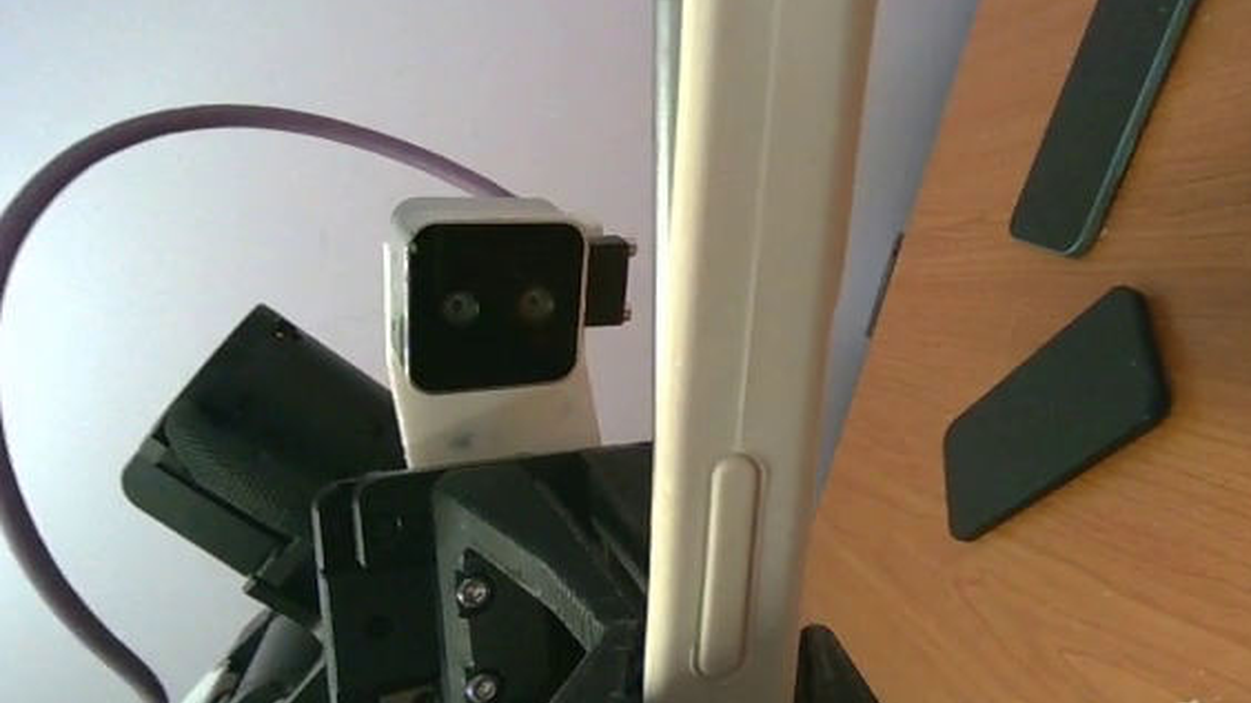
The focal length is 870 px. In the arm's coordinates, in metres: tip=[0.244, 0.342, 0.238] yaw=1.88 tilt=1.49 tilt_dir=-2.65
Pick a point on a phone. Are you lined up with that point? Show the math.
Phone: pixel (1145, 1)
Spot straight below the gripper: right of the picture
Error right in the picture: about 0.043 m (measured in the arm's xy plane; from this camera angle, the point appears left of the landing spot)
Error up in the picture: about 0.380 m
Picture right, in the arm's axes = (cos(yaw), sin(yaw)) = (cos(1.88), sin(1.88)) = (-0.304, 0.953)
Picture up, in the arm's axes = (-sin(yaw), cos(yaw)) = (-0.953, -0.304)
Move = error right * picture right + error up * picture up = 0.043 * (-0.304, 0.953) + 0.380 * (-0.953, -0.304) = (-0.375, -0.075) m
New position = tip + move = (0.244, 0.342) + (-0.375, -0.075) = (-0.131, 0.267) m
Distance to move = sqrt((-0.375)^2 + (-0.075)^2) = 0.382 m
Lined up (within 0.02 m)? 0.382 >= 0.02, so no
